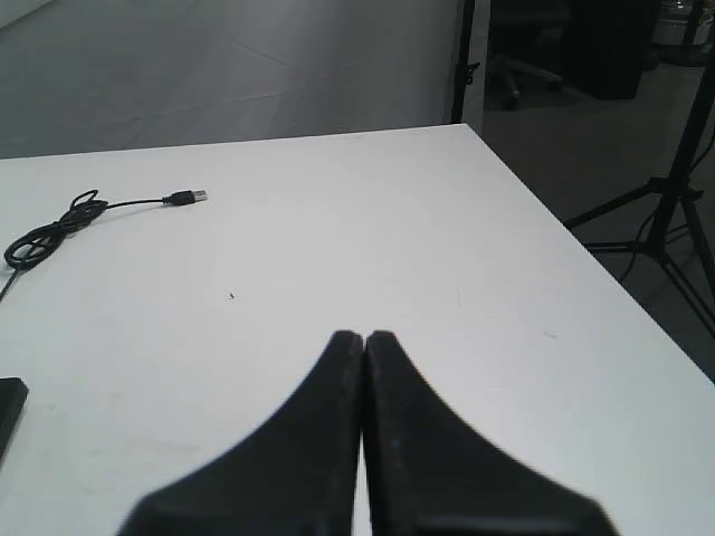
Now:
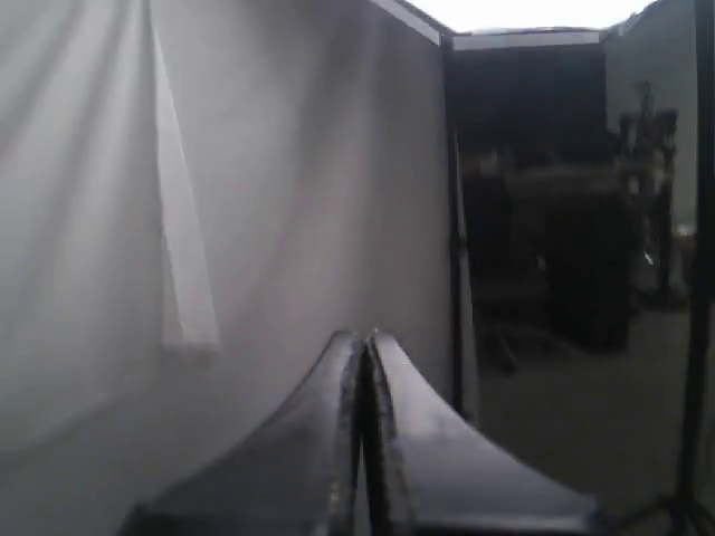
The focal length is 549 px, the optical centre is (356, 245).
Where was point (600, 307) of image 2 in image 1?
[620, 48]
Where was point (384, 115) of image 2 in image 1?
out of view
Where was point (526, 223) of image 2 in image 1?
out of view
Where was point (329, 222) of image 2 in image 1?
out of view
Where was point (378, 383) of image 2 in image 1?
on the gripper
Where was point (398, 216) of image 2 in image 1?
out of view
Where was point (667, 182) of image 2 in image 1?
out of view
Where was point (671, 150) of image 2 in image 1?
out of view
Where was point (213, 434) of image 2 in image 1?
[194, 35]
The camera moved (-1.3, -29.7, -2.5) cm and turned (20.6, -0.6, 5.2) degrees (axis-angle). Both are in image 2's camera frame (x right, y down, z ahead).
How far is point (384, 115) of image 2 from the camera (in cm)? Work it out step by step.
Match in image 1: out of view, so can't triangulate
Depth by eye ~ 115.0 cm
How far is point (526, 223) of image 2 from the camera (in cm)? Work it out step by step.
Match in image 1: out of view, so can't triangulate
Depth by eye ~ 223.1 cm
